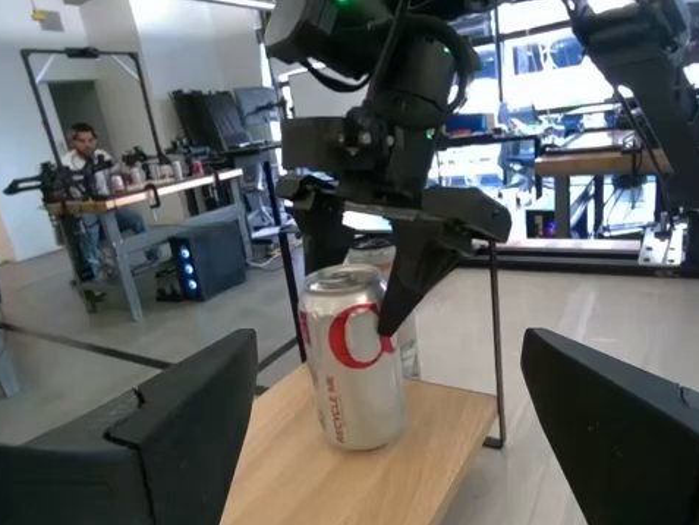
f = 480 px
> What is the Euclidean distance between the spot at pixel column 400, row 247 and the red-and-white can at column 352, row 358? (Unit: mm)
80mm
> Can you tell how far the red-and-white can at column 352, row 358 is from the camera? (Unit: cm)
31cm
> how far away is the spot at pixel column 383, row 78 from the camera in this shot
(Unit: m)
0.30m
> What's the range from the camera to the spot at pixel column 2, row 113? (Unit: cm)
353cm
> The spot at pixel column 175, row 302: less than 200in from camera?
yes
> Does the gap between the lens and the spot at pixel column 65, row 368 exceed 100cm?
yes
